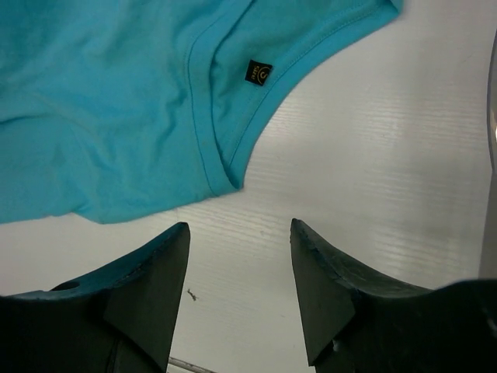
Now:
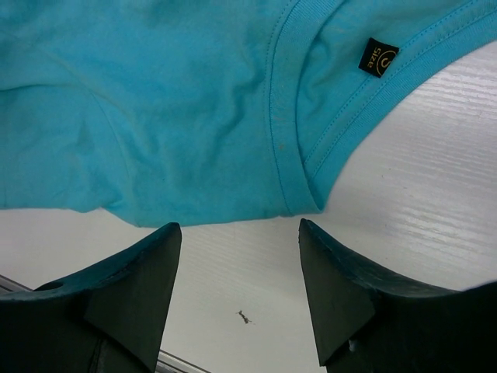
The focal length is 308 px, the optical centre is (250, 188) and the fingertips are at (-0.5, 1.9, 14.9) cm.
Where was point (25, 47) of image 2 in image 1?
[13, 89]
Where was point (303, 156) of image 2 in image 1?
[220, 149]
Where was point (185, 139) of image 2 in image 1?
[135, 147]
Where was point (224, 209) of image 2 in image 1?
[166, 199]
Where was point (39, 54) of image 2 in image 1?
[24, 93]
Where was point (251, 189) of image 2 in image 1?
[185, 179]
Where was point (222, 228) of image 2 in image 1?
[167, 214]
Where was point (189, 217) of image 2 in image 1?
[142, 209]
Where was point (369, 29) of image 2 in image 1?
[247, 53]
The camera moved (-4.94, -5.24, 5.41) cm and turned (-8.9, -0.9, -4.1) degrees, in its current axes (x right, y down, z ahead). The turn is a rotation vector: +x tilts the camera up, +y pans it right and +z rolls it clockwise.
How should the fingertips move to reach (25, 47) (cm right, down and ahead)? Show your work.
Match in image 1: (13, 89)
Lens distortion: small
With the camera's turn undone = (13, 89) rotated by (8.9, 0.9, 4.1) degrees = (14, 17)
Disparity in y = 17 - 47 = -30 px
Pixels from centre = 17 - 188 = -171 px
Depth = (focal length * move down - pixels from centre * move ahead) / disparity = (308 * (-5.24) - (-171) * 5.41) / (-30) = (-1613.92 - (-925.11)) / (-30) = -688.81 / (-30) = 23.0 cm
Right of the camera ~ -17.0 cm
Down from the camera ~ -10.7 cm
From the fingertips = (right, down, depth) - fingertips = (-17.0, -10.7, 23.0) - (-0.5, 1.9, 14.9) = (-16.5, -12.6, 8.1) cm
Between the fingers? no
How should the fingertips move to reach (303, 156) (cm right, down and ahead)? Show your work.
Match in image 1: (220, 149)
Lens distortion: small
With the camera's turn undone = (220, 149) rotated by (8.9, 0.9, 4.1) degrees = (229, 97)
Disparity in x = 229 - 303 = -74 px
Pixels from centre = 229 - 250 = -21 px
Depth = (focal length * move right - pixels from centre * move ahead) / disparity = (308 * (-4.94) - (-21) * 5.41) / (-74) = (-1521.52 - (-113.61)) / (-74) = -1407.91 / (-74) = 19.0 cm
Right of the camera = (x - centre x) * depth / focal length = (303 - 250) * 19.0 / 308 = 3.3 cm
Down from the camera = (y - centre y) * depth / focal length = (156 - 188) * 19.0 / 308 = -2.0 cm
From the fingertips = (right, down, depth) - fingertips = (3.3, -2.0, 19.0) - (-0.5, 1.9, 14.9) = (3.8, -3.9, 4.1) cm
Between the fingers? no
